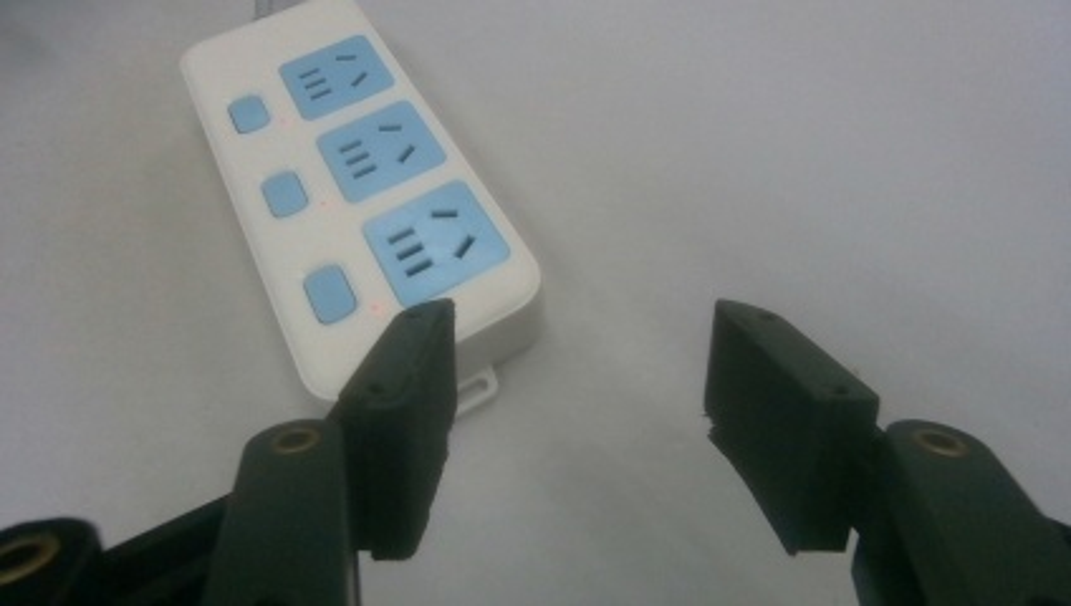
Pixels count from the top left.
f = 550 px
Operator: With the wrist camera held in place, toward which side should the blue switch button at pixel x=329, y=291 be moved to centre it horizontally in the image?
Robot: right
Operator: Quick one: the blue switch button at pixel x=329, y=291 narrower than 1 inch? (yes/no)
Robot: yes
